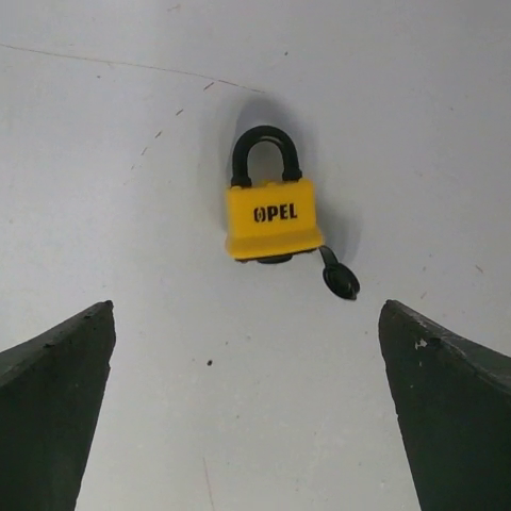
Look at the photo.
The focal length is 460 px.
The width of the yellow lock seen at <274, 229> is 4.3 cm.
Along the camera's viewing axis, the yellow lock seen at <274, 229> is 22.6 cm out.
